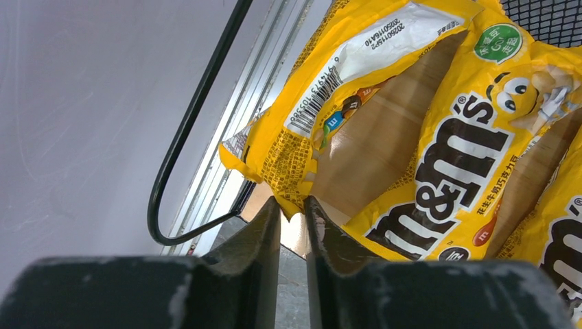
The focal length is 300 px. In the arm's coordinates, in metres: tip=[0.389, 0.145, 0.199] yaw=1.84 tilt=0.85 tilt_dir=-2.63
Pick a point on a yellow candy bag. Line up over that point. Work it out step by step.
Yellow candy bag: pixel (375, 35)
Going straight down, the gripper lands at: (300, 196)
Error right in the picture ~ 0.040 m
Error up in the picture ~ 0.072 m
Picture right, in the arm's axes = (cos(yaw), sin(yaw)) = (cos(1.84), sin(1.84)) = (-0.266, 0.964)
Picture up, in the arm's axes = (-sin(yaw), cos(yaw)) = (-0.964, -0.266)
Move = error right * picture right + error up * picture up = 0.040 * (-0.266, 0.964) + 0.072 * (-0.964, -0.266) = (-0.080, 0.019) m
Target = tip + move = (0.389, 0.145) + (-0.080, 0.019) = (0.309, 0.164) m
Distance to move = sqrt((-0.080)**2 + 0.019**2) = 0.082 m
Lined up before the move (within 0.02 m)? 0.082 >= 0.02, so no
